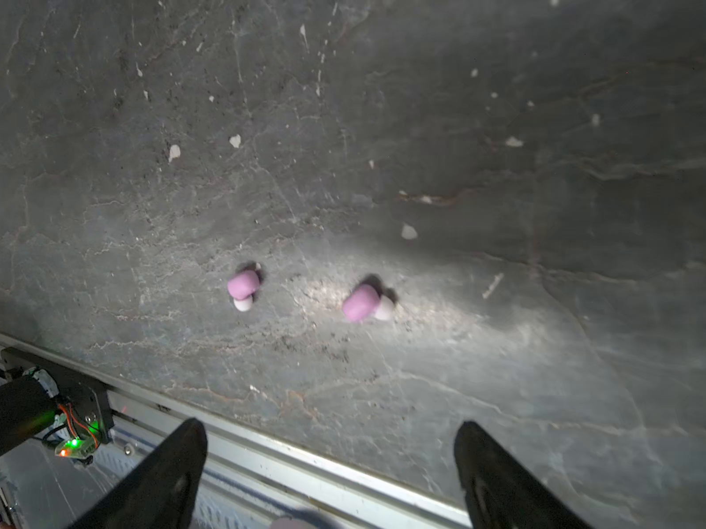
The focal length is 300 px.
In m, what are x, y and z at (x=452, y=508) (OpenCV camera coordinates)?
(0.060, 0.139, 0.185)

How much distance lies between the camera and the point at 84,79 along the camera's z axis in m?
0.200

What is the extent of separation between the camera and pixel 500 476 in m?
0.072

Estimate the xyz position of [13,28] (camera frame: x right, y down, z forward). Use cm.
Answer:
(-26.4, -17.3, 21.2)

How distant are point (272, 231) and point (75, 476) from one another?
46.9 centimetres

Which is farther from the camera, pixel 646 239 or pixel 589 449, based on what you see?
pixel 589 449

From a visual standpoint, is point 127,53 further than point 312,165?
Yes

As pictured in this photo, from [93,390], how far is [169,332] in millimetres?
144

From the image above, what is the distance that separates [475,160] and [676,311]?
0.312 ft

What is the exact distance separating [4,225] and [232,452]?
1.084 ft

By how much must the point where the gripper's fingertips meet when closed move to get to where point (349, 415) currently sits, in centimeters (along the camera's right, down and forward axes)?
(0.5, 4.1, 9.9)

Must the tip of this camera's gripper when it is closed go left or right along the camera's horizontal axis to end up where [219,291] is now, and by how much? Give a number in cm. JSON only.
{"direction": "left", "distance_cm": 8.8}

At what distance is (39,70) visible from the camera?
0.700ft

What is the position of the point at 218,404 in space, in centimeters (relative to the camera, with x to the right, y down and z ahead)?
(-11.2, 10.8, 23.6)

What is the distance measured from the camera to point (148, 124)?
0.625ft

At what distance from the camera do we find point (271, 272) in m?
0.186

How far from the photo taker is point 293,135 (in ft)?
0.524

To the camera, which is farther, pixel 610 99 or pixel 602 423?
pixel 602 423

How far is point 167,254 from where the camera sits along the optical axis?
0.214 meters

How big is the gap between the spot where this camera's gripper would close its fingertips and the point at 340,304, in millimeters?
86

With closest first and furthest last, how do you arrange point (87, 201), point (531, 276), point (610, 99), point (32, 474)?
point (610, 99) < point (531, 276) < point (87, 201) < point (32, 474)

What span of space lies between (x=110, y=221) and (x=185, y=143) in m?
0.106

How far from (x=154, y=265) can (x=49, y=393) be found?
0.776 ft

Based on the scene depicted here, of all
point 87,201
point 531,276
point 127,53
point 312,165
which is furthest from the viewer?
point 87,201

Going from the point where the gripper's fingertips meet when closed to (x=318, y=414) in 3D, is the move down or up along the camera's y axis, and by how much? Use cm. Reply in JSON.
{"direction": "down", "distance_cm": 4.6}

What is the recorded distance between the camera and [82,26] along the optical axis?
189 mm

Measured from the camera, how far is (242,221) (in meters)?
0.184
